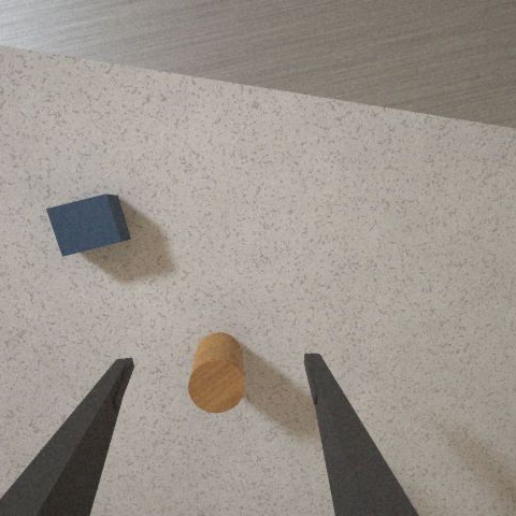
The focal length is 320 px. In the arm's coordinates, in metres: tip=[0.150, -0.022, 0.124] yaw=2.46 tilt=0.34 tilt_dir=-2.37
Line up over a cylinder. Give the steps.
Cylinder: pixel (217, 373)
Spot straight below the gripper: (222, 307)
Gap right in the image ≈ -0.002 m
Gap up in the image ≈ -0.021 m
Image right, in the arm's axes = (cos(yaw), sin(yaw)) = (cos(2.46), sin(2.46)) = (-0.777, 0.630)
Image up, in the arm's axes = (-sin(yaw), cos(yaw)) = (-0.630, -0.777)
Move = gap right × image right + gap up × image up = -0.002 × (-0.777, 0.630) + (-0.021) × (-0.630, -0.777) = (0.015, 0.015) m
Target = tip + move = (0.150, -0.022) + (0.015, 0.015) = (0.165, -0.007) m
Length of the move = √(0.015² + 0.015²) = 0.021 m
Lined up already (within 0.02 m)? 0.021 ≥ 0.02, so no
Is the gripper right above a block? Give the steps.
Block: pixel (88, 224)
Spot straight below the gripper: (222, 307)
Gap right in the image ≈ -0.064 m
Gap up in the image ≈ 0.051 m
Image right, in the arm's axes = (cos(yaw), sin(yaw)) = (cos(2.46), sin(2.46)) = (-0.777, 0.630)
Image up, in the arm's axes = (-sin(yaw), cos(yaw)) = (-0.630, -0.777)
Move = gap right × image right + gap up × image up = -0.064 × (-0.777, 0.630) + 0.051 × (-0.630, -0.777) = (0.018, -0.080) m
Target = tip + move = (0.150, -0.022) + (0.018, -0.080) = (0.168, -0.102) m
Length of the move = √(0.018² + (-0.080)²) = 0.082 m
Lined up (within 0.02 m)? 0.082 ≥ 0.02, so no
